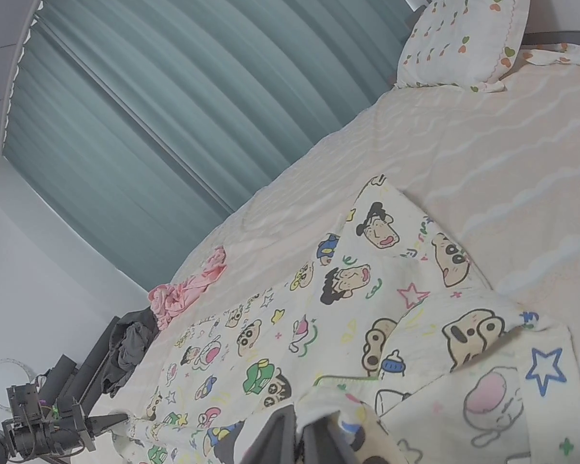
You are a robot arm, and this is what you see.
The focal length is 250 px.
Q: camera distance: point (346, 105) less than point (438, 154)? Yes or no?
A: No.
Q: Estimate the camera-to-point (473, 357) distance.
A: Looks like 0.1 m.
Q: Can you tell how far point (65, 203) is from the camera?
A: That's 2.0 m.
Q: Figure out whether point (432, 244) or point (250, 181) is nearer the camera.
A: Point (432, 244), it seems.
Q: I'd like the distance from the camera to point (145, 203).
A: Estimated at 1.9 m.
